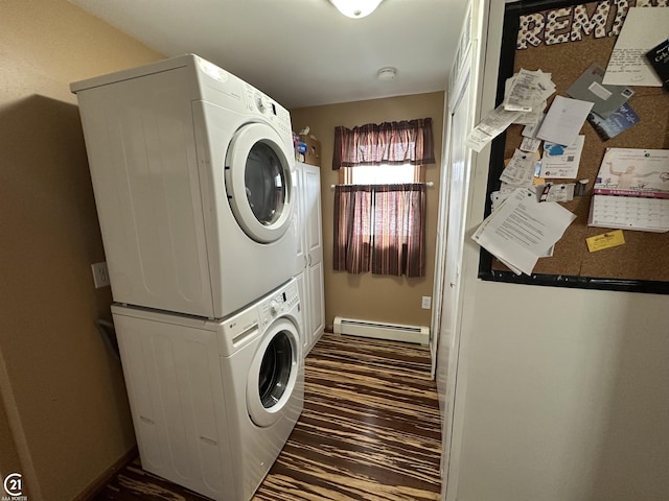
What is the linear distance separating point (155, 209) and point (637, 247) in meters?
1.62

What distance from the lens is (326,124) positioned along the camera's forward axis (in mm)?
2525

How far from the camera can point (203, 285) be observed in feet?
3.33

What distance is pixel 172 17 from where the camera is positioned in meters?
1.29

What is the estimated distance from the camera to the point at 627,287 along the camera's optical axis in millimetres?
842

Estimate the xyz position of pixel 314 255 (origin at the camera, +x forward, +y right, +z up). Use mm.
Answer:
(2465, -187, -43)

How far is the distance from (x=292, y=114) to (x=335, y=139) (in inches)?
20.5

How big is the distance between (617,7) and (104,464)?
8.70ft

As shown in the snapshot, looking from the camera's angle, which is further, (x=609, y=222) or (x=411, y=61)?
(x=411, y=61)

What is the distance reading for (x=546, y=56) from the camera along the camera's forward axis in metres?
0.79

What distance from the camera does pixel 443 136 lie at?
217cm

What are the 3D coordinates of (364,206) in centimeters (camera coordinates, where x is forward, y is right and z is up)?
(247, 27, 41)

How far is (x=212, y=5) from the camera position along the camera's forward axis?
121cm

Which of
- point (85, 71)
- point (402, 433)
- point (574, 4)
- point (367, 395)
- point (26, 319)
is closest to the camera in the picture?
point (574, 4)

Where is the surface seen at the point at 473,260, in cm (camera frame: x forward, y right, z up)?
(94, 48, -3)

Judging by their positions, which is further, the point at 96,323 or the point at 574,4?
the point at 96,323

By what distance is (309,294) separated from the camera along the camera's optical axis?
240 centimetres

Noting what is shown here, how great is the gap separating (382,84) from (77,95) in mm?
1837

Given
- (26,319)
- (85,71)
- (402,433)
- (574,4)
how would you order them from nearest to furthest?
1. (574,4)
2. (26,319)
3. (85,71)
4. (402,433)

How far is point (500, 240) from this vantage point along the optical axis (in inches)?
35.1

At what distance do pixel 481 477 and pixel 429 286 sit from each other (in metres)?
1.58

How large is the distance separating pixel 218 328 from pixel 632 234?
140 cm

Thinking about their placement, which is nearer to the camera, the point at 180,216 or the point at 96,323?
the point at 180,216
